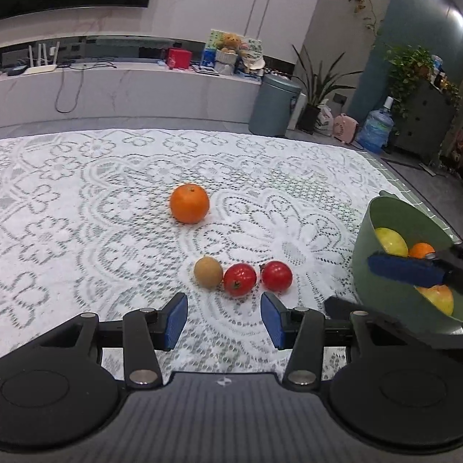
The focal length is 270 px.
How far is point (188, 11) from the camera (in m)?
1.276
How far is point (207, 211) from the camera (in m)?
0.296
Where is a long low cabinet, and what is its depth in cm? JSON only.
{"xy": [113, 93], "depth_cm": 131.3}
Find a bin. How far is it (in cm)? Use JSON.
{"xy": [274, 101], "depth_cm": 148.3}
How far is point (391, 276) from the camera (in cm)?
15.0
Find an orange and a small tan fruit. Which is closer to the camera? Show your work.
Orange: at (189, 203), depth ≈ 27.9 cm
Small tan fruit: at (207, 272), depth ≈ 23.5 cm
Comparison: 23.5 < 27.9
Closer: small tan fruit
